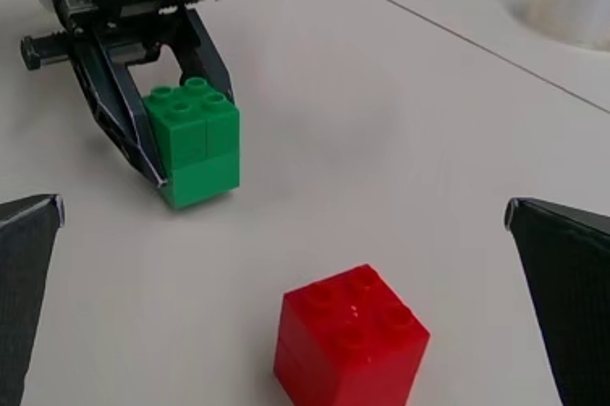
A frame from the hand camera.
> Is the claim 'the red cube @ column 350, row 351 is nearer the camera than the green cube @ column 194, row 143' true?
Yes.
> If a tracker's offset is estimated x minus true x (rightward positive), and it put the estimate on the red cube @ column 350, row 351 when the truth was the green cube @ column 194, row 143, is the offset positive or negative?
Positive.
> In a depth image where larger numbers mean farther from the camera, which would have the larger value, the green cube @ column 194, row 143 or the red cube @ column 350, row 351?
The green cube.
> After turning the printed photo 180 degrees, which side of the green cube @ column 194, row 143 is the red cube @ column 350, row 351 on, left or right?
Left.
